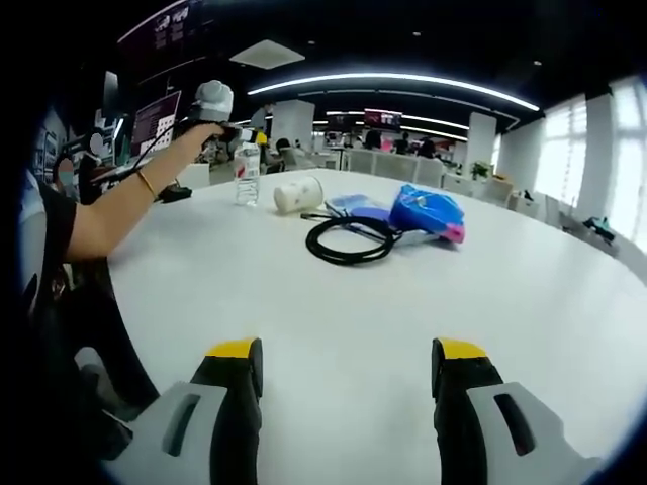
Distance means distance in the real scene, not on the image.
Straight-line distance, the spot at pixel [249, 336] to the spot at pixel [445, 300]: 197 millimeters.
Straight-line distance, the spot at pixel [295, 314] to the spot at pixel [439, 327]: 131 millimeters.
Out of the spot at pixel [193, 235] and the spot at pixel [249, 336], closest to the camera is the spot at pixel [249, 336].
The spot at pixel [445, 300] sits 210 millimeters from the camera.
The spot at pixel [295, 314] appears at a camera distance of 179 millimeters.
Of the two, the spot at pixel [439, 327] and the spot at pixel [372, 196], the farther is the spot at pixel [372, 196].
